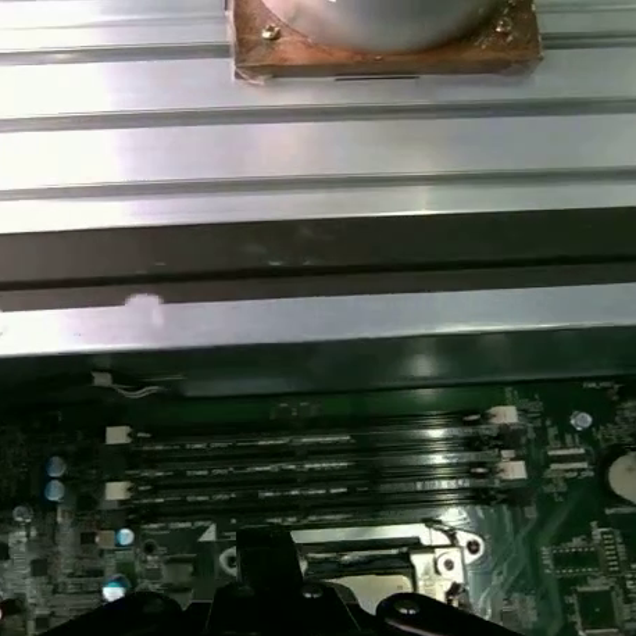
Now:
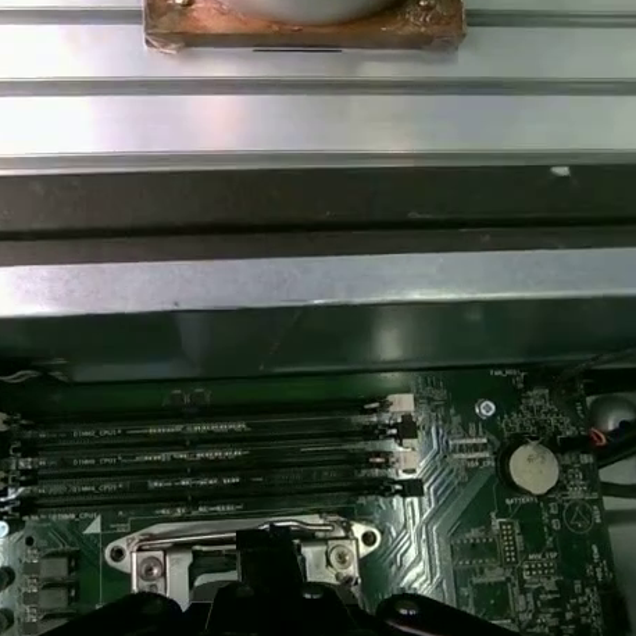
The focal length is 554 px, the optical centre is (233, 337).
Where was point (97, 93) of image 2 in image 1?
[191, 124]
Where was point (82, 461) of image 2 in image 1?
[196, 472]
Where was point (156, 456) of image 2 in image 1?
[266, 467]
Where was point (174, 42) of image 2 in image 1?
[262, 74]
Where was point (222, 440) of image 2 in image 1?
[330, 452]
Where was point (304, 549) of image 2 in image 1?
[413, 556]
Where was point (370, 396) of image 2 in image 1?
[472, 408]
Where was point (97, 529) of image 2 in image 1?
[212, 537]
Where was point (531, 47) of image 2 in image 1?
[606, 68]
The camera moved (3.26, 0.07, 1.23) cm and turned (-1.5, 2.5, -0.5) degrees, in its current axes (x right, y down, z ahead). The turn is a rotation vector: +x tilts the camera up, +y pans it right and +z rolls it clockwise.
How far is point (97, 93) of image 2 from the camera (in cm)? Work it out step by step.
Same point in image 1: (191, 124)
Lens distortion: small
With the camera's turn undone = (191, 124) rotated by (1.5, -2.5, 0.5) degrees = (168, 106)
Shift in x = 168 - 97 = 71 px
Pixels from centre = 168 - 233 = -65 px
Depth = (focal length * move right - pixels from centre * move ahead) / shift = (554 * 3.26 - (-65) * 1.23) / 71 = (1806.04 - (-79.95)) / 71 = 1885.99 / 71 = 26.6 cm
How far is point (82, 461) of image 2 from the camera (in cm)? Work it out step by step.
Same point in image 1: (196, 472)
Lens distortion: small
With the camera's turn undone = (196, 472) rotated by (1.5, -2.5, 0.5) degrees = (171, 457)
Shift in x = 171 - 82 = 89 px
Pixels from centre = 171 - 233 = -62 px
Depth = (focal length * move right - pixels from centre * move ahead) / shift = (554 * 3.26 - (-62) * 1.23) / 89 = (1806.04 - (-76.26)) / 89 = 1882.3 / 89 = 21.1 cm
